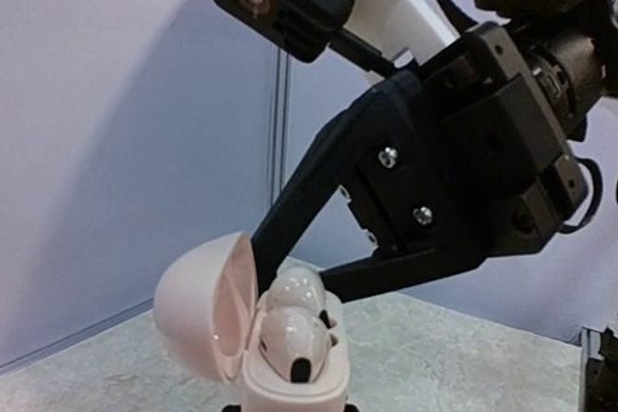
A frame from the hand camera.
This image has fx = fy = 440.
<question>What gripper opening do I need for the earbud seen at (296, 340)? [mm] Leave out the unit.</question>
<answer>14</answer>
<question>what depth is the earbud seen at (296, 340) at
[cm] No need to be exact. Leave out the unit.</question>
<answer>8</answer>
